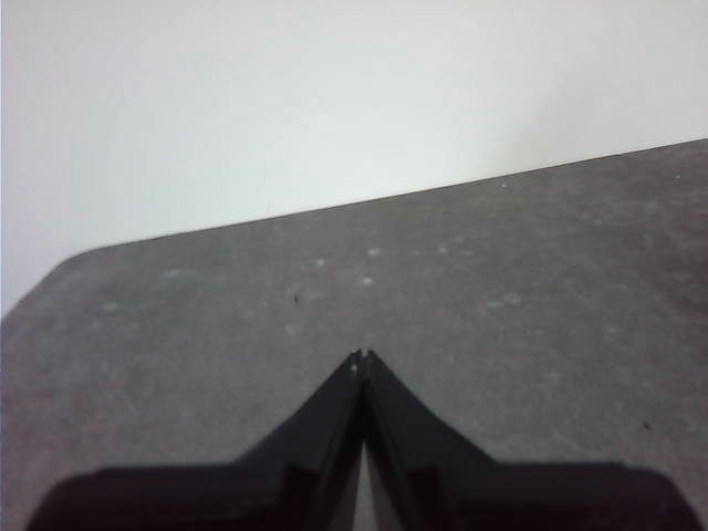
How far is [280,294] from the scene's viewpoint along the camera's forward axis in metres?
0.532

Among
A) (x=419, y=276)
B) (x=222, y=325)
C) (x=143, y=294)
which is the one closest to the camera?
(x=222, y=325)

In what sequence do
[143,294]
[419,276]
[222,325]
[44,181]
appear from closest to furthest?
[222,325] < [419,276] < [143,294] < [44,181]

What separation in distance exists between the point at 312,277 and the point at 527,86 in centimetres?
43.3

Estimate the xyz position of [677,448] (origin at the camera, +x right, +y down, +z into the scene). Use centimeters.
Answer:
(18.1, 10.5, 29.0)

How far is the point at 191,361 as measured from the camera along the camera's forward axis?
445 mm

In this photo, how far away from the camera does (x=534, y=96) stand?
0.735m

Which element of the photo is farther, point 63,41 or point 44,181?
point 44,181

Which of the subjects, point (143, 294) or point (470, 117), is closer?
point (143, 294)

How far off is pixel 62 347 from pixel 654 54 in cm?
84.5

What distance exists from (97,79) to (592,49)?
672mm

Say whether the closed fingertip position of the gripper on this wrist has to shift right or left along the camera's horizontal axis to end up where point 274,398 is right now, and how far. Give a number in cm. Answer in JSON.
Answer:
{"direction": "left", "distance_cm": 6.7}

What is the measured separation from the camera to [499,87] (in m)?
0.722

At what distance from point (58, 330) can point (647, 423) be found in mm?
546

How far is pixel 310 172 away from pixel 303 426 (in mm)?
679

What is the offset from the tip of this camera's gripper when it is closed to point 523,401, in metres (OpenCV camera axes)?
(0.109, 0.064, 0.209)

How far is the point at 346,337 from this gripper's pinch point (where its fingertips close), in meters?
0.312

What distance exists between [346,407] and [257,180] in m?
0.675

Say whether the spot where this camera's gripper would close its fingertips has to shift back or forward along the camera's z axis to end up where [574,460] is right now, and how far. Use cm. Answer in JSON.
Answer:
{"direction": "forward", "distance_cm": 16.0}

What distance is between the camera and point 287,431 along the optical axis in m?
0.089

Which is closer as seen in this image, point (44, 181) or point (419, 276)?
point (419, 276)

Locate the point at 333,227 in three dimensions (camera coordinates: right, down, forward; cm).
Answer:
(-4.0, -5.4, 68.9)

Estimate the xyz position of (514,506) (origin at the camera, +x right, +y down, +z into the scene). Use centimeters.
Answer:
(1.6, 2.5, 5.3)

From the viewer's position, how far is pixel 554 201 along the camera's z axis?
651 millimetres

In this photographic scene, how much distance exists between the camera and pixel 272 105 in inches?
27.35

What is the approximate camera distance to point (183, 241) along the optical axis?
726 mm

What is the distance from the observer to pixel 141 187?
72.1 cm
